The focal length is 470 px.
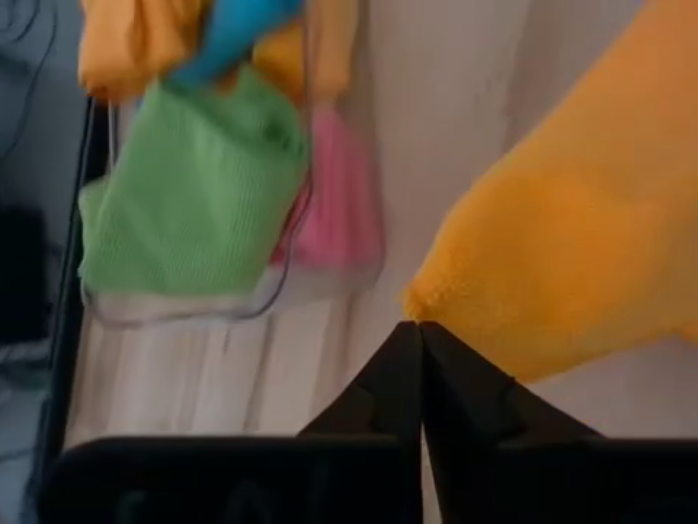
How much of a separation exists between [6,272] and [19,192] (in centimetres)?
39.4

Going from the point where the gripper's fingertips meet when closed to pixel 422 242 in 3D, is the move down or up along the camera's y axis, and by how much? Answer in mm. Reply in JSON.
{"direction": "up", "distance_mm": 32}

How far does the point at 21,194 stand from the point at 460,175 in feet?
7.826

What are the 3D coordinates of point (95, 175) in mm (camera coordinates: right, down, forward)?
(-242, -83, 468)

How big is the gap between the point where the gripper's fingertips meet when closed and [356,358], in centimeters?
20.5

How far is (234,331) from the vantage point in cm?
36.4

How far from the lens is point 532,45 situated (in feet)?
0.843

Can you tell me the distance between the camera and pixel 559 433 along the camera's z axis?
0.057m

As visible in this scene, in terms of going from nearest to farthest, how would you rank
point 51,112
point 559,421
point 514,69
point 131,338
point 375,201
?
point 559,421 < point 514,69 < point 375,201 < point 131,338 < point 51,112

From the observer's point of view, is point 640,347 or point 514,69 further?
point 514,69

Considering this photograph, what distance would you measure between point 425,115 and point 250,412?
9.60 inches

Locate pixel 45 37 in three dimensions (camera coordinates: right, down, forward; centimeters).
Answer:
(-128.5, -95.7, 209.1)

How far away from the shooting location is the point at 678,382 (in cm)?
21.5

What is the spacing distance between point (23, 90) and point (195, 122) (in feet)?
7.991

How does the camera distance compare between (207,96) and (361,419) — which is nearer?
(361,419)

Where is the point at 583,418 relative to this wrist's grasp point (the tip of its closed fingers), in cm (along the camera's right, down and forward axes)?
(10.6, 6.2, 12.9)

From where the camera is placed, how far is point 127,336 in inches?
16.93

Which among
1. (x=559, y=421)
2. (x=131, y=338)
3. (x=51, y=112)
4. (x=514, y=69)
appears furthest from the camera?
(x=51, y=112)

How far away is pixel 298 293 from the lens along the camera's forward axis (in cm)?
31.1

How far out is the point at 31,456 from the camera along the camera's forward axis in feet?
1.619

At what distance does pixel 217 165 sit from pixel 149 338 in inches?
9.55

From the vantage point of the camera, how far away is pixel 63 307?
0.484 metres

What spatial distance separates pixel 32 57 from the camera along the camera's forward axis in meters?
2.130

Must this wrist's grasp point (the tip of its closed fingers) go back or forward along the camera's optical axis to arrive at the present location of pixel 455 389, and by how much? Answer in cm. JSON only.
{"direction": "back", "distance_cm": 3.7}

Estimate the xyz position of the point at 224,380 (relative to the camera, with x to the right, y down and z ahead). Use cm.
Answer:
(-9.5, 9.1, 36.9)

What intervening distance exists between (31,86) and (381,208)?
7.893ft

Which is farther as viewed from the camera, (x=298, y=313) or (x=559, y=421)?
(x=298, y=313)
